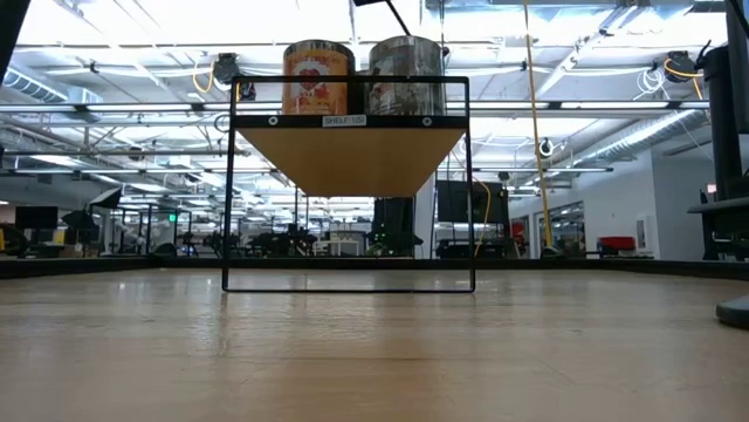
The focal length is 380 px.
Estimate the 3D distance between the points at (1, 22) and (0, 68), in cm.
4.7
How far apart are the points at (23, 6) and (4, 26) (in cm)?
3.7
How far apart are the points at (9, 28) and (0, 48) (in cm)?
2.5
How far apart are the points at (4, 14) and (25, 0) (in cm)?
3.6
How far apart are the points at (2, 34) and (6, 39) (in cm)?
0.6
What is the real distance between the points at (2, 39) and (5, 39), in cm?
0.3
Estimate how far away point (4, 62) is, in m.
0.413
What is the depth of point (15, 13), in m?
0.415
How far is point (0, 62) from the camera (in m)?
0.409
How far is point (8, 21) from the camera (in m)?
0.408
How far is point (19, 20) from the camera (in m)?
0.421
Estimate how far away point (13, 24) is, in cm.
41.5
